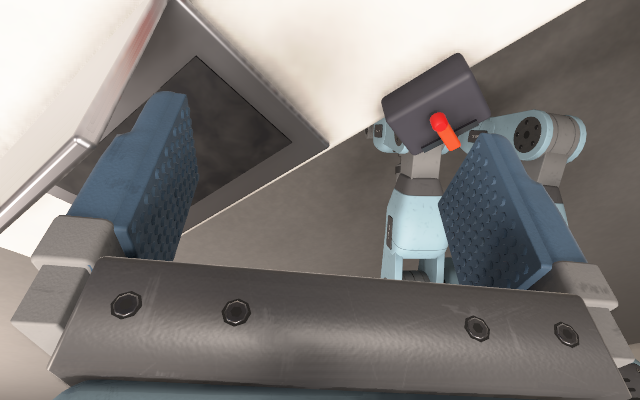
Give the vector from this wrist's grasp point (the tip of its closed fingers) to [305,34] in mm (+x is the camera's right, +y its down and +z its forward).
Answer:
(-21, -187, 314)

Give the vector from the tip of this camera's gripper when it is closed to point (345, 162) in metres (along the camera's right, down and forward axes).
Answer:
(0.111, -0.153, 1.507)

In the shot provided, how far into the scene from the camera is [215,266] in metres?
0.067

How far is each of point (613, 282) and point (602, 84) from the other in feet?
7.044

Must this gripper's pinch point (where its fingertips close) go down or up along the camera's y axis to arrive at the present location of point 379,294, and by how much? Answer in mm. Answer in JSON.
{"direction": "down", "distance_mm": 33}

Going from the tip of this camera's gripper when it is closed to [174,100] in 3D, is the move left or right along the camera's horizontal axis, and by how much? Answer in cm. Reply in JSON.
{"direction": "left", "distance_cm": 4.7}

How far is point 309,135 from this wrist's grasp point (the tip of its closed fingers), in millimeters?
427

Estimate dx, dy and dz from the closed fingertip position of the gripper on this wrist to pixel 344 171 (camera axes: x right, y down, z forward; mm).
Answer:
(110, -116, 1553)

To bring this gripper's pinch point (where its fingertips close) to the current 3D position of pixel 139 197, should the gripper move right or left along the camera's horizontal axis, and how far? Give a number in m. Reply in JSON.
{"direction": "left", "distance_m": 0.045}

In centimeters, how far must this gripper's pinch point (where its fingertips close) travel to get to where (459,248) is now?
5.6

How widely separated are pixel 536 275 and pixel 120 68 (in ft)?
0.990

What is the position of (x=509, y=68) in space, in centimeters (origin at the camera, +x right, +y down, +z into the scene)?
(68.4, -47.4, 131.1)

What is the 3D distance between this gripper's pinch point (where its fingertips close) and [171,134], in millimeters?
54

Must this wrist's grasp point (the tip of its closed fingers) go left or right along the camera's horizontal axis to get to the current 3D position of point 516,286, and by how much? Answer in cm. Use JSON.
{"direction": "right", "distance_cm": 4.8}

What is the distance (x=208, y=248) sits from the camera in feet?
6.984

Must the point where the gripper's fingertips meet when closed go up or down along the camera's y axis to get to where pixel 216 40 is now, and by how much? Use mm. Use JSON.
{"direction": "up", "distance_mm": 173}

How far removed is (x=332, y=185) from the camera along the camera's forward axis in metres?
1.755

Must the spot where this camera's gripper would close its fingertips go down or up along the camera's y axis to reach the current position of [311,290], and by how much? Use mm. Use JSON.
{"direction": "down", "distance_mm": 32}

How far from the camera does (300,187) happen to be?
1.753m

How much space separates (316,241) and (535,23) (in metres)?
1.769
